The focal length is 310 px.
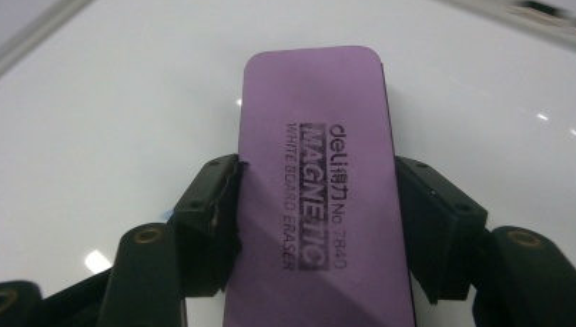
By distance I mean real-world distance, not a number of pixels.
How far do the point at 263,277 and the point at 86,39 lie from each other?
17.2 cm

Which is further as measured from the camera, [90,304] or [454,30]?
[454,30]

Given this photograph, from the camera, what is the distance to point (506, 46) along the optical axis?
0.468ft

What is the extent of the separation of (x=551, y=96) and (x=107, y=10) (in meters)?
0.229

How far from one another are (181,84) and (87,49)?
6.4 centimetres

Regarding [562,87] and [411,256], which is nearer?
[411,256]

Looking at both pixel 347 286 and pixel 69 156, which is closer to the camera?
pixel 347 286

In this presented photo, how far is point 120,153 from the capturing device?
0.140m

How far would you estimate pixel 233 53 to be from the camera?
0.156 meters

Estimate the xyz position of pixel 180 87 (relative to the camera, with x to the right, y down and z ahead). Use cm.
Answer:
(-5.3, -3.7, 15.1)

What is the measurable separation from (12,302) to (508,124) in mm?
162

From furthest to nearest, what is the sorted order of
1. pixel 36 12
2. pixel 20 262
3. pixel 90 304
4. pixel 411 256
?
pixel 36 12 → pixel 20 262 → pixel 411 256 → pixel 90 304

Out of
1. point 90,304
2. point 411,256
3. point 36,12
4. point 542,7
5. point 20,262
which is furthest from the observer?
point 36,12

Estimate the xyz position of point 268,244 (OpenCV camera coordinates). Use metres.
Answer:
(-0.005, 0.021, 0.080)

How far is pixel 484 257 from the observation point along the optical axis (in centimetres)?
6.5

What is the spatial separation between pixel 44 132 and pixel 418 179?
0.551 feet

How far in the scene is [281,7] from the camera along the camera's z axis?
0.165m

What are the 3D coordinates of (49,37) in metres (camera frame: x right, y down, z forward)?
(-0.135, -0.071, 0.172)

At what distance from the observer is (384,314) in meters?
0.073

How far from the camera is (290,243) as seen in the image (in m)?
0.080

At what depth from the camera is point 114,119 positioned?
148 mm

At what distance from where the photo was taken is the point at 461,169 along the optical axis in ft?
0.404

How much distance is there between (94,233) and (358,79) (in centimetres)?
11.9
